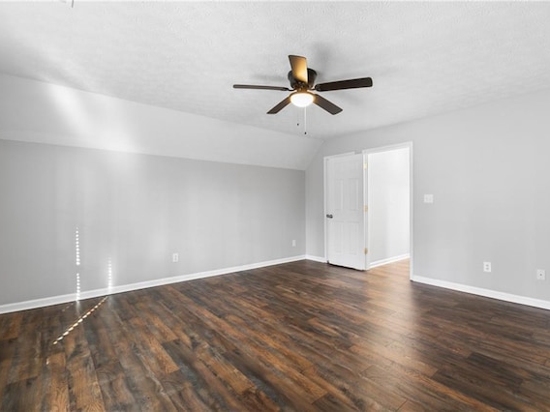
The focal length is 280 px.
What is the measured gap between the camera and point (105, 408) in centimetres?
167

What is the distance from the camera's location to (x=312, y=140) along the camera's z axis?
5510 millimetres

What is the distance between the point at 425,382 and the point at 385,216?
3.99 meters

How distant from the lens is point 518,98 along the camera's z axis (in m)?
3.26

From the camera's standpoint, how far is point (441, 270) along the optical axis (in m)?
3.95

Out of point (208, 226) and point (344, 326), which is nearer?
point (344, 326)

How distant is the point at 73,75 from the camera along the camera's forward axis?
2.78 m

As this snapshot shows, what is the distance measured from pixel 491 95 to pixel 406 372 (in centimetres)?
328

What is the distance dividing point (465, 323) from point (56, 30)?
14.3 ft

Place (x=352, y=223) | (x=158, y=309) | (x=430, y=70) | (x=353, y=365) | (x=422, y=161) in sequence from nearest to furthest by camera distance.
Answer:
(x=353, y=365)
(x=430, y=70)
(x=158, y=309)
(x=422, y=161)
(x=352, y=223)

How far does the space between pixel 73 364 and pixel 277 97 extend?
3.18m

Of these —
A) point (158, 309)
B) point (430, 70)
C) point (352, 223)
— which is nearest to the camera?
point (430, 70)

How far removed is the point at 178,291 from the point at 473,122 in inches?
182

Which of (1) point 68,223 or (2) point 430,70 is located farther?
(1) point 68,223

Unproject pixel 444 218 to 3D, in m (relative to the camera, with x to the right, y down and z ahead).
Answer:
(2.45, 0.17, 3.92)

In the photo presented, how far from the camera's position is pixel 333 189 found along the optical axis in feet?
18.1

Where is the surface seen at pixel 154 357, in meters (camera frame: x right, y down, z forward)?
(-0.95, 1.20, 2.22)

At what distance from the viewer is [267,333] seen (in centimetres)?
261

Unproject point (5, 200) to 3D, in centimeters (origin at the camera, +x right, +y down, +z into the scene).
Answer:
(-308, -6, 324)

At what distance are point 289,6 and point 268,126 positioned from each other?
108 inches

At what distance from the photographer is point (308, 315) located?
299 centimetres

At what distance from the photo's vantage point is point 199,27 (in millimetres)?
2042
